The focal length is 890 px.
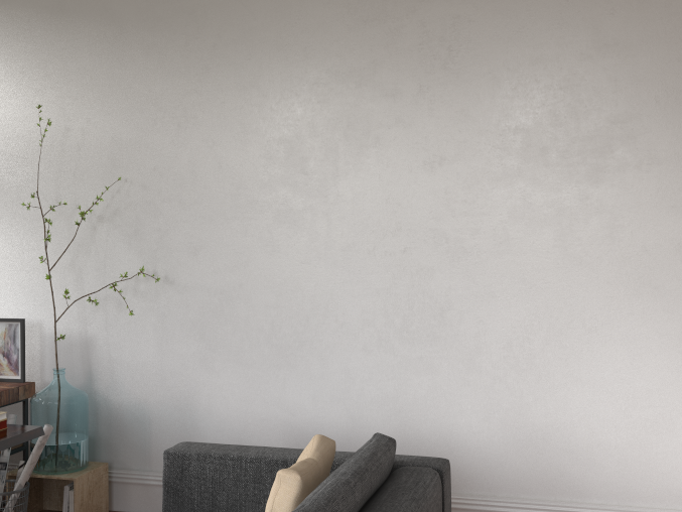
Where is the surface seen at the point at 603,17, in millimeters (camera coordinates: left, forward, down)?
(-1305, 4449, -1184)

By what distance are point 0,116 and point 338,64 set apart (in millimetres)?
2152

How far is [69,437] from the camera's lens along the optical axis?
4.86 meters

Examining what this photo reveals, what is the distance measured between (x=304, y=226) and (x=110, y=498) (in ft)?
6.48

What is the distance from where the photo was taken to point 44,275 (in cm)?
531

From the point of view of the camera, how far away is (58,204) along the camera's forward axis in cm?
528

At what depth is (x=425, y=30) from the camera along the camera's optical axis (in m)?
4.68

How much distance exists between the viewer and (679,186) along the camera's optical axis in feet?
14.4

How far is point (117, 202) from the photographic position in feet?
17.0

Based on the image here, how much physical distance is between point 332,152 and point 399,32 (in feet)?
2.38

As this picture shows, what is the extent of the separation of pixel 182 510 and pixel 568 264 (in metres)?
2.20

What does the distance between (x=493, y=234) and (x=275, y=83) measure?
145 centimetres

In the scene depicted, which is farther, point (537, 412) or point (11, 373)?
point (11, 373)

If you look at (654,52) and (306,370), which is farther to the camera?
(306,370)

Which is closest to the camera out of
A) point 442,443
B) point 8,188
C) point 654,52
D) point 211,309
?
point 654,52

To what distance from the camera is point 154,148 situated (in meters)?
5.10

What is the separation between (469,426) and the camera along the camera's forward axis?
15.3 feet

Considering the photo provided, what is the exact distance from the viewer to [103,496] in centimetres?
505

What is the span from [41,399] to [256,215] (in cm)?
154

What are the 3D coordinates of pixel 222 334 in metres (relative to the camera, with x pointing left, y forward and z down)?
(0.67, 5.02, 0.44)

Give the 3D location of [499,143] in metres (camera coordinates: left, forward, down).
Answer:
(-0.81, 4.59, -0.58)

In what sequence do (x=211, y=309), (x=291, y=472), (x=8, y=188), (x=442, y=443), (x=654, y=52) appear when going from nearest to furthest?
(x=291, y=472) → (x=654, y=52) → (x=442, y=443) → (x=211, y=309) → (x=8, y=188)

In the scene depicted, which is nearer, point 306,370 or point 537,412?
point 537,412
